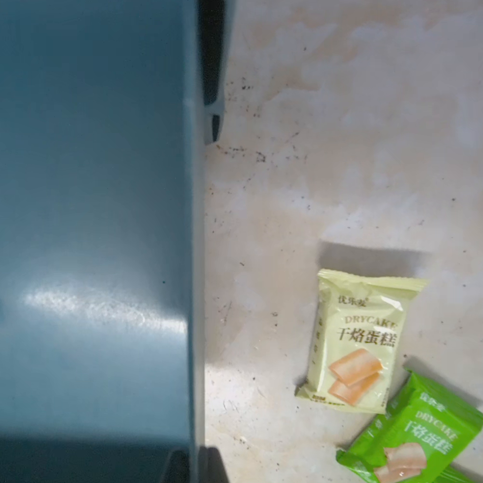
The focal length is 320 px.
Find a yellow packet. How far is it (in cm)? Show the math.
Pixel: (362, 303)
Endpoints: (347, 410), (372, 277)
Apparent size = √((372 − 347)² + (410 − 277)²) = 135 px
True size ≈ 7.6 cm
Distance = focal length × true size ÷ apparent size = 320 × 7.6 ÷ 135 = 18.0 cm
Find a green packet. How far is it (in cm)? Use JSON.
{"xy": [410, 442], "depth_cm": 19.4}
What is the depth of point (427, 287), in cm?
18.6
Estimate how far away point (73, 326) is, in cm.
14.0
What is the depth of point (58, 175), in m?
0.116
